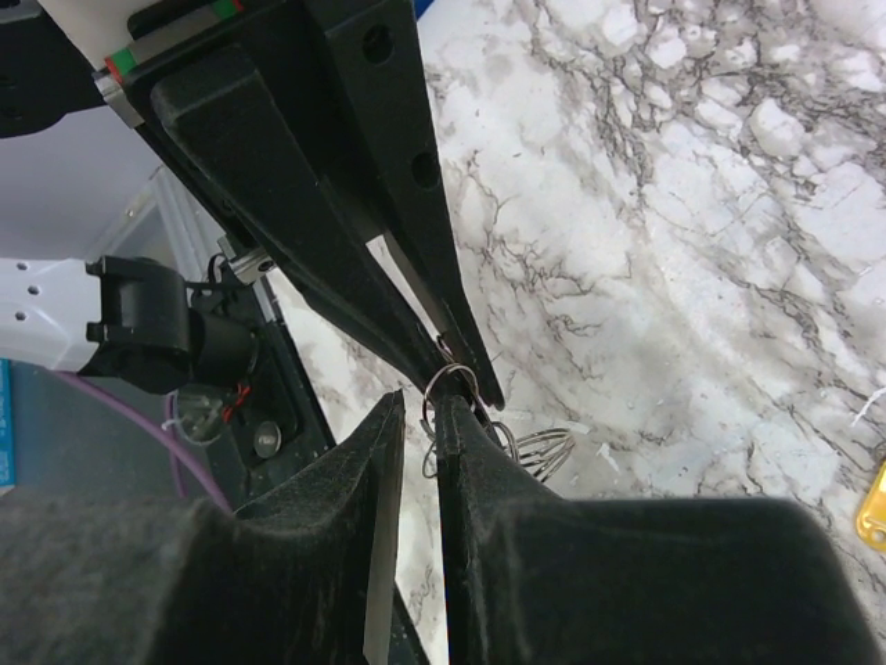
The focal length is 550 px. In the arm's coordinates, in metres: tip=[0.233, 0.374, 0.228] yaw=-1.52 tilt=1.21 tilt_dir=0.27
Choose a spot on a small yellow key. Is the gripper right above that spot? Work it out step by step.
Small yellow key: pixel (865, 516)
Going straight down, the gripper lands at: (603, 445)
Gap right in the picture ≈ 0.123 m
Gap up in the picture ≈ -0.040 m
Picture right, in the arm's axes = (cos(yaw), sin(yaw)) = (cos(-1.52), sin(-1.52)) = (0.051, -0.999)
Picture up, in the arm's axes = (-sin(yaw), cos(yaw)) = (0.999, 0.051)
Move = gap right × picture right + gap up × picture up = 0.123 × (0.051, -0.999) + (-0.040) × (0.999, 0.051) = (-0.034, -0.125) m
Goal = tip + move = (0.233, 0.374) + (-0.034, -0.125) = (0.199, 0.249) m
Length of the move = √((-0.034)² + (-0.125)²) = 0.130 m
Lined up (within 0.02 m)? 0.130 ≥ 0.02, so no
